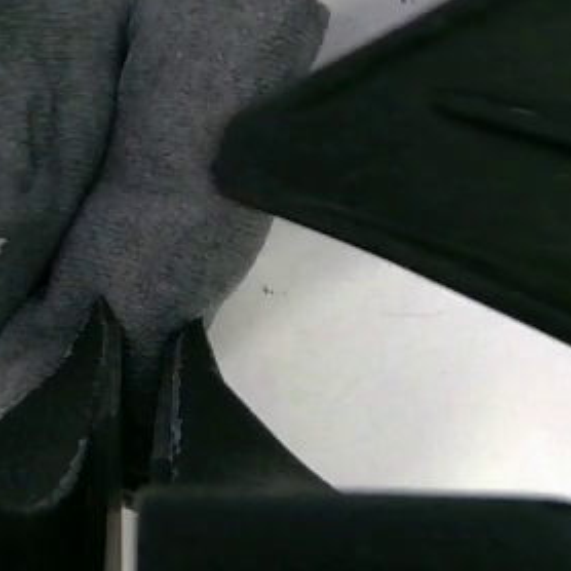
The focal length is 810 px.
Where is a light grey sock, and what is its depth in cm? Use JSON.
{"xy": [157, 245], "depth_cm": 13.3}
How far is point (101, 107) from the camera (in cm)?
13.6
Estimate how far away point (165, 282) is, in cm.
13.4
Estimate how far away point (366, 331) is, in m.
0.209
